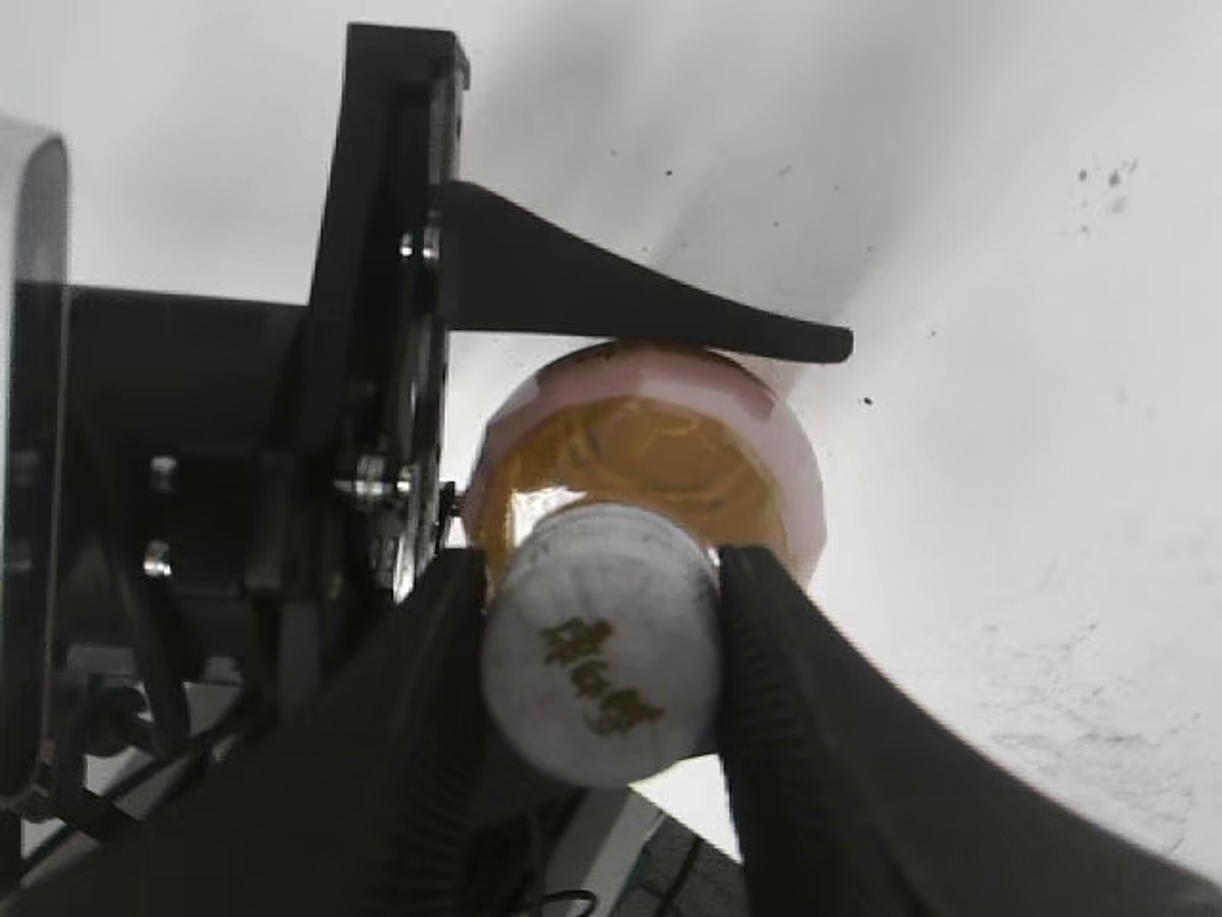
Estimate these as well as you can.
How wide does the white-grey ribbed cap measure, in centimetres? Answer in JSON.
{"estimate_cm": 2.7}
